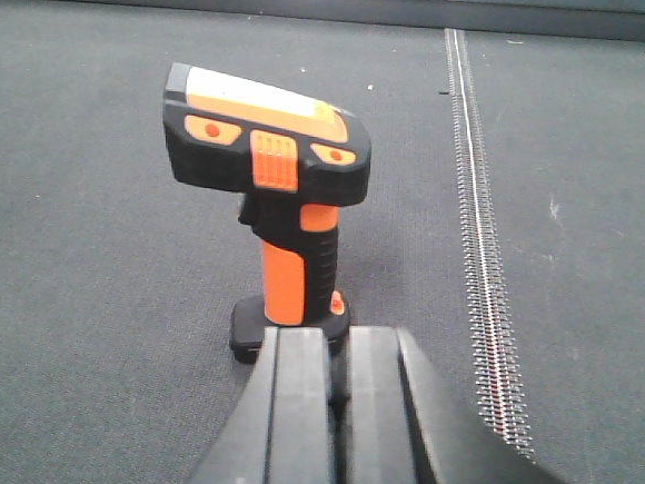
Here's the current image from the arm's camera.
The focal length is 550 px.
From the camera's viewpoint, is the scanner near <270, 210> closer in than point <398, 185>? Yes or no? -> yes
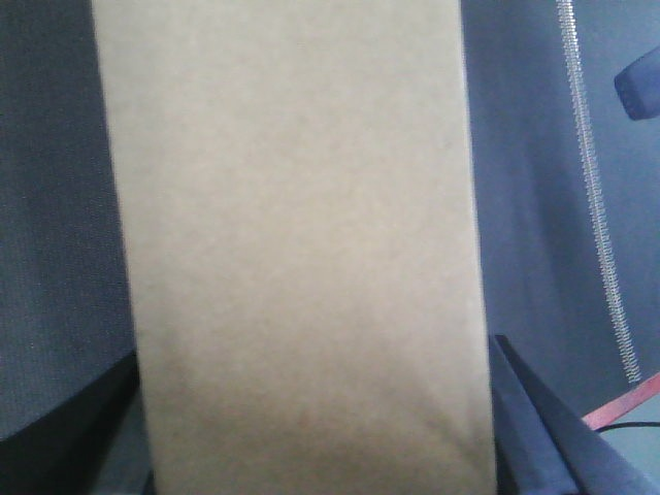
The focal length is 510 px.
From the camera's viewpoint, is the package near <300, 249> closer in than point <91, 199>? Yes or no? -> yes
